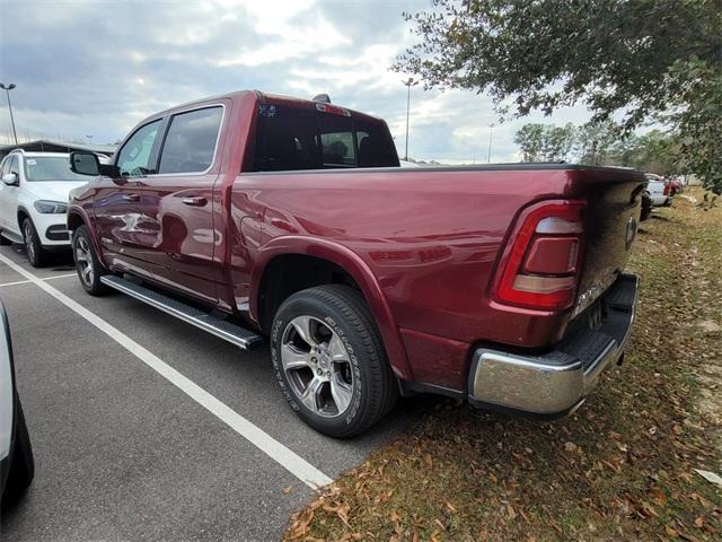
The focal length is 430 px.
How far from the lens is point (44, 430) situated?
257 centimetres

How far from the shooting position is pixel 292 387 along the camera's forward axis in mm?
2637

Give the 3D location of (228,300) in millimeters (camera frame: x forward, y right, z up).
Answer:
(3000, -923, -208)

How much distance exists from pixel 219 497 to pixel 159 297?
2.20 meters

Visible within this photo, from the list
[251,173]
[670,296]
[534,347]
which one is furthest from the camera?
[670,296]

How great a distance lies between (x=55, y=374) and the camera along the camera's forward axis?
3.27 metres

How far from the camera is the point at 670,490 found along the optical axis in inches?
85.3

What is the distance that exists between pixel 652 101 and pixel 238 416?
6.28m

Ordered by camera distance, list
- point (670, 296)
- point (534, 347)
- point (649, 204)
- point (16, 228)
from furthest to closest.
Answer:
point (16, 228) → point (670, 296) → point (649, 204) → point (534, 347)

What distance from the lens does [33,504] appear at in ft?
6.64

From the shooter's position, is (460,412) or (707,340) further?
(707,340)

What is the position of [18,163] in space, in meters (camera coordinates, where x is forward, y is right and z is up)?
(7.30, -5.80, 1.83)

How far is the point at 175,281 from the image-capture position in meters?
3.51

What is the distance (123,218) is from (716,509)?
15.2ft

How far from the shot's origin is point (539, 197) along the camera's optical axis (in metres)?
1.57

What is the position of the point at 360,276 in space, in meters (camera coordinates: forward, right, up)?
(2.10, 0.00, -0.02)

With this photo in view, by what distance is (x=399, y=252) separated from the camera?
1.93 metres

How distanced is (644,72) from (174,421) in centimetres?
605

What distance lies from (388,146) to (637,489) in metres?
3.24

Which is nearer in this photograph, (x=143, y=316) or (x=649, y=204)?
(x=649, y=204)

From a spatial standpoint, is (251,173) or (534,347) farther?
(251,173)

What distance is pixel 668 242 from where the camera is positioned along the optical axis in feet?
35.9

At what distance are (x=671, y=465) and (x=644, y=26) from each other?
446 cm
